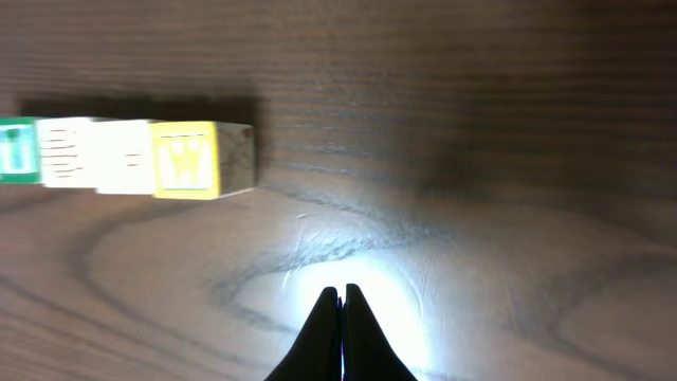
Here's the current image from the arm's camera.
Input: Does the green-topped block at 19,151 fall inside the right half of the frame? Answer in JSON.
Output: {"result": "no"}
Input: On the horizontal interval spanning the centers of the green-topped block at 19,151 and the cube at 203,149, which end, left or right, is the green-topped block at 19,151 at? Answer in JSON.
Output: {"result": "left"}
